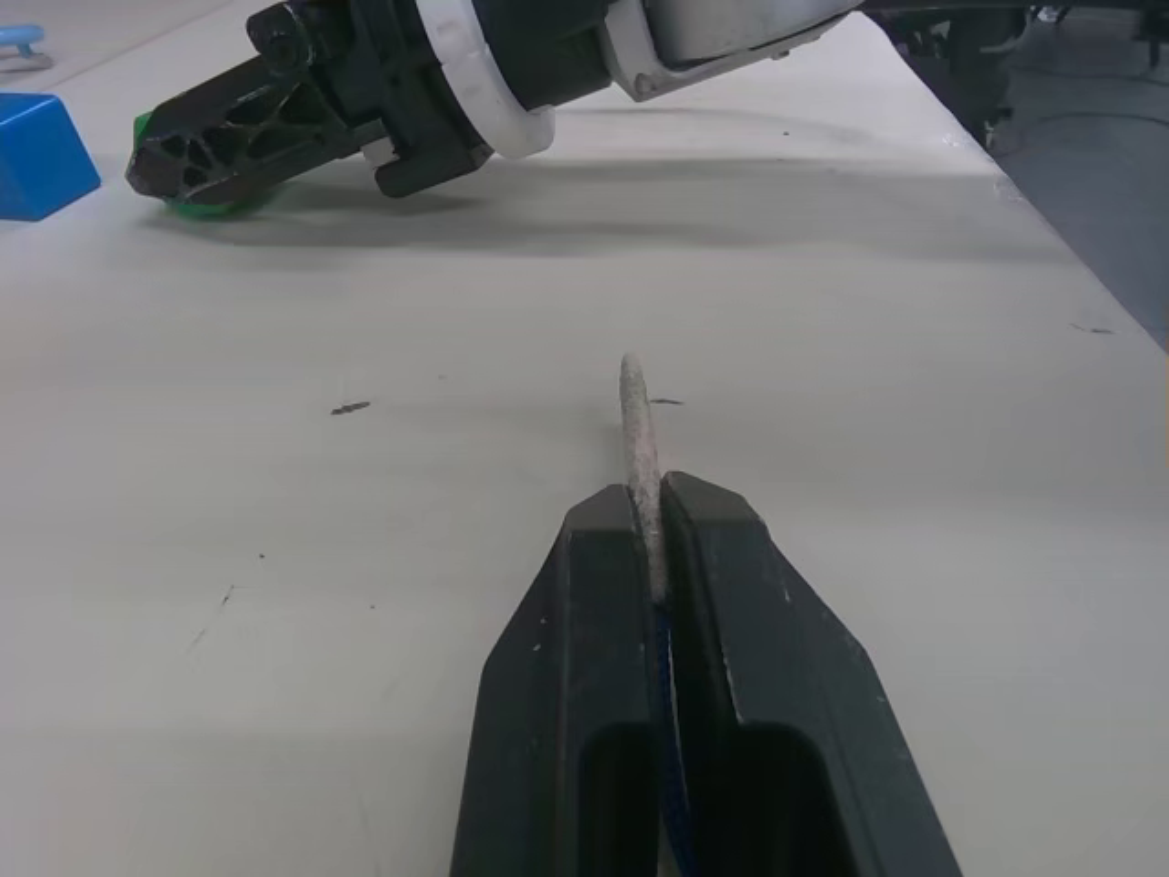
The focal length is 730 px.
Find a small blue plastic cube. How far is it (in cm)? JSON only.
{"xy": [46, 169], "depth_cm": 22.3}
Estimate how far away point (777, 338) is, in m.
0.16
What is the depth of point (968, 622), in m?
0.10
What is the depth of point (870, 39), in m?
0.34
